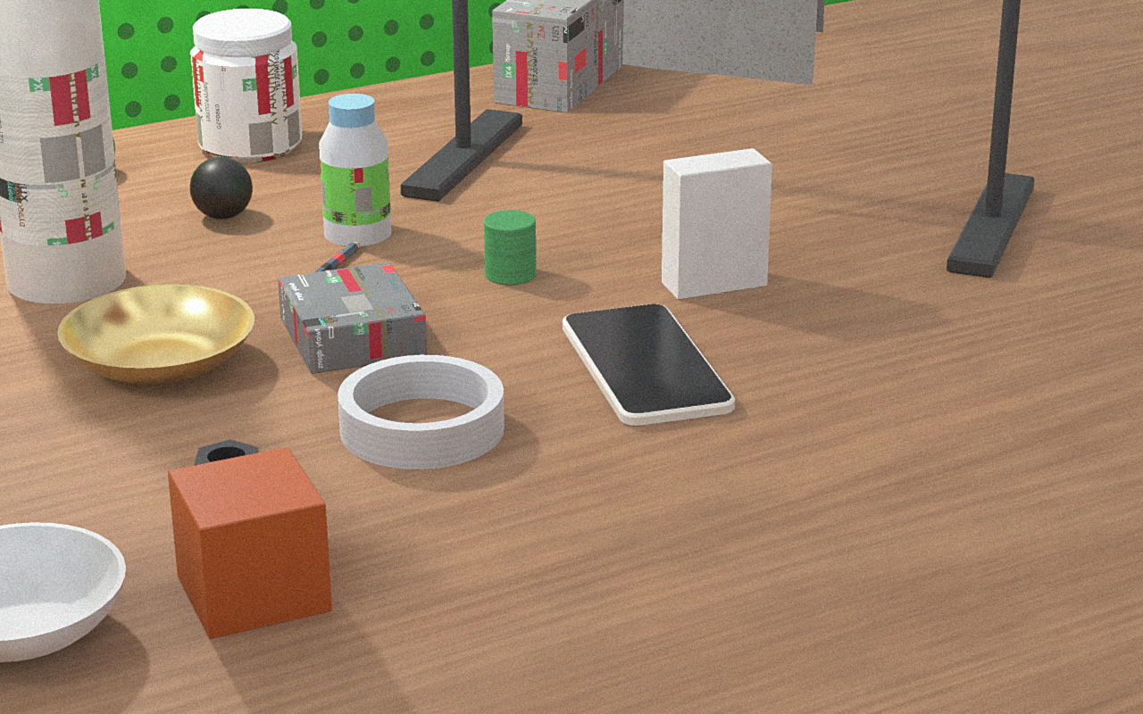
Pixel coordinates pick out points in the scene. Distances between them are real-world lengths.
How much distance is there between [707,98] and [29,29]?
600 millimetres

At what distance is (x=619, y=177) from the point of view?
160.6cm

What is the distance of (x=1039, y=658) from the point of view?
1.06 metres

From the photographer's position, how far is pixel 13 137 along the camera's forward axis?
1368 millimetres

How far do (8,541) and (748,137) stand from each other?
0.74 m

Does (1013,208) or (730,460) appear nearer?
(730,460)

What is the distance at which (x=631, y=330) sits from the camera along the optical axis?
135.9 centimetres

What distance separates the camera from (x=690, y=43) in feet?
4.99

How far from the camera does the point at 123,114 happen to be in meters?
2.07

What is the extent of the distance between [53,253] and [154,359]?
120 millimetres

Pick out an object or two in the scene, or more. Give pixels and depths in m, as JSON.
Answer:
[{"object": "ball", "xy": [221, 187], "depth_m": 1.511}, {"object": "jar", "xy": [246, 85], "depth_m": 1.600}]

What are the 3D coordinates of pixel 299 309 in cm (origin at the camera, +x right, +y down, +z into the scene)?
(-16.3, -2.9, 133.9)

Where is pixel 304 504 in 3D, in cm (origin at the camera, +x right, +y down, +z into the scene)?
(-12.7, 7.0, 106.5)

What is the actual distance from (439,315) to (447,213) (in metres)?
0.17

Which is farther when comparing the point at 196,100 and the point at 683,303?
the point at 196,100

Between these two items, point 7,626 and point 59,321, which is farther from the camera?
point 59,321

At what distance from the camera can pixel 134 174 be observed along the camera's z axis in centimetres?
161.3

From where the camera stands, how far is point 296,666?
1052 millimetres
